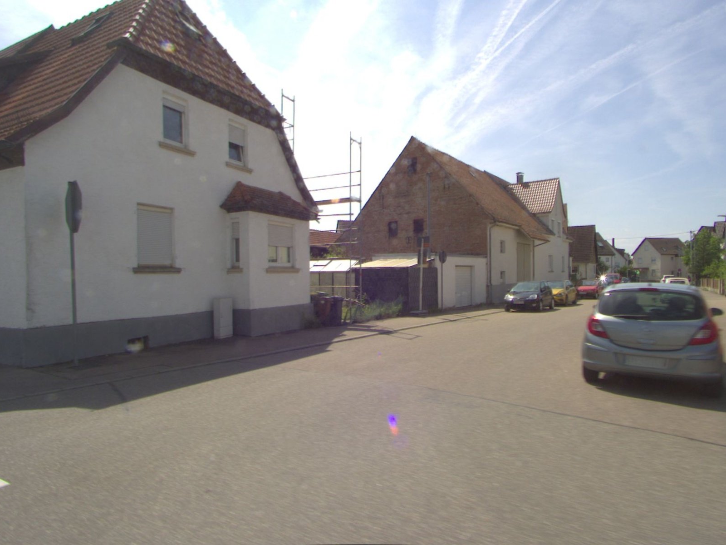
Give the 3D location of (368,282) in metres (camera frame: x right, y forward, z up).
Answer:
(0.23, 19.75, -0.42)

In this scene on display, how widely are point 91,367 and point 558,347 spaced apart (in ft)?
31.4

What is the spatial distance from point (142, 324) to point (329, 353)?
13.7 ft

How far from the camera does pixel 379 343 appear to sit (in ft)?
36.2

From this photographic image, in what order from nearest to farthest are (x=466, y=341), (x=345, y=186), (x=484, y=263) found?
(x=466, y=341) → (x=345, y=186) → (x=484, y=263)

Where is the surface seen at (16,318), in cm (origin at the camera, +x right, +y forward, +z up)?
(-632, 804, -81)

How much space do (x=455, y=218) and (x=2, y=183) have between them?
74.6 feet

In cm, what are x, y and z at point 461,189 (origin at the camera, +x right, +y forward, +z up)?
(594, 2710, 484)

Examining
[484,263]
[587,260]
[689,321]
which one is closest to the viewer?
[689,321]

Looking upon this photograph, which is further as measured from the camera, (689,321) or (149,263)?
(149,263)

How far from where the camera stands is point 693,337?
5776 millimetres

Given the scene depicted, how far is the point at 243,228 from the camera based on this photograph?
11980 millimetres

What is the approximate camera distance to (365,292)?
19.8 m

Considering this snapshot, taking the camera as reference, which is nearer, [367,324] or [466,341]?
[466,341]

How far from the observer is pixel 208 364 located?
27.3 feet

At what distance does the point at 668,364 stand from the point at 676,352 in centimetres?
18

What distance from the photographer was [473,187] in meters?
29.6

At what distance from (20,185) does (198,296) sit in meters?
4.35

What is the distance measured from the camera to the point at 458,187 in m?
27.2

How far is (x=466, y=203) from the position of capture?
26902mm

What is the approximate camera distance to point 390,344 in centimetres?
1098

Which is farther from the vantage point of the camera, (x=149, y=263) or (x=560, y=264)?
(x=560, y=264)

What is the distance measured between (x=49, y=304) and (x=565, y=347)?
34.8 feet
